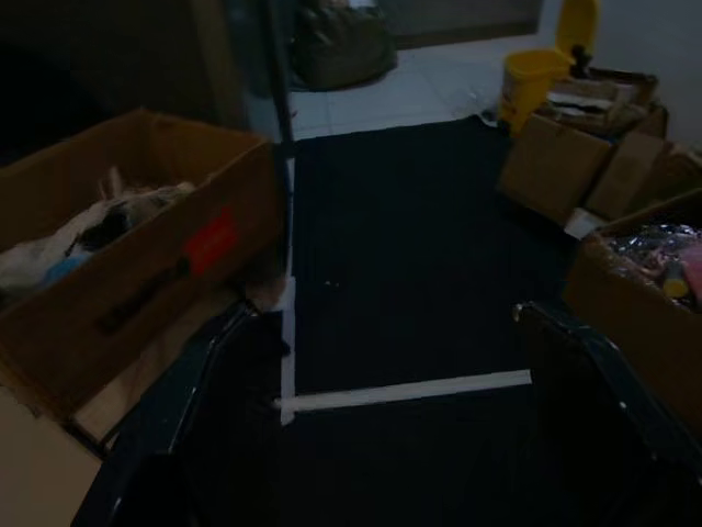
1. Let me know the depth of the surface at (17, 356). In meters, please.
The distance from the camera to the surface at (17, 356) is 0.466 meters.
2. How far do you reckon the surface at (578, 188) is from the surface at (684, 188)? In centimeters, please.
A string stretched from the surface at (578, 188) to the surface at (684, 188) would measure 22.4 centimeters.
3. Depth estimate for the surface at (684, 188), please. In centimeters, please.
The distance between the lens and the surface at (684, 188) is 104.6 centimeters.
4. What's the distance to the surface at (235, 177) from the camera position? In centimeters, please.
The camera is separated from the surface at (235, 177) by 67.1 centimeters.
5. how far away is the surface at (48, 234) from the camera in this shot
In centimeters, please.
The camera is separated from the surface at (48, 234) by 74.0 centimeters.
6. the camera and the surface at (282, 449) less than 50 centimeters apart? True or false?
false
